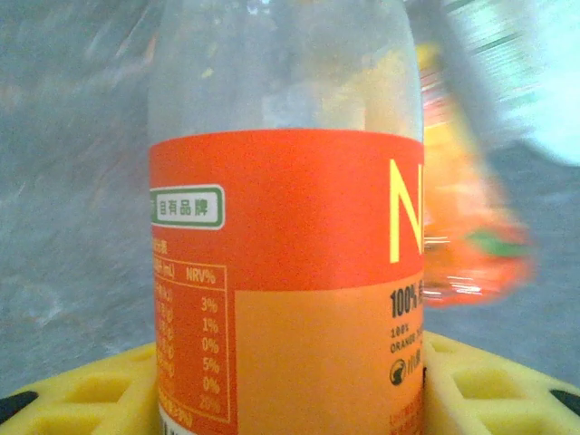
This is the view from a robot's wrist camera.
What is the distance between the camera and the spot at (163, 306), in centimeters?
roughly 6.4 cm

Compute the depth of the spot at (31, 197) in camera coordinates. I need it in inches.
roughly 6.3 in

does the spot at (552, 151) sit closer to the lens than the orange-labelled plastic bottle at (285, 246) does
no

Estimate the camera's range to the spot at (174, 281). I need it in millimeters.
roughly 60 mm

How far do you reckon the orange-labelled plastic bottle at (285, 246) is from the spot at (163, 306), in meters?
roughly 0.027 m

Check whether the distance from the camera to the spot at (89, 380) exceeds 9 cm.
no

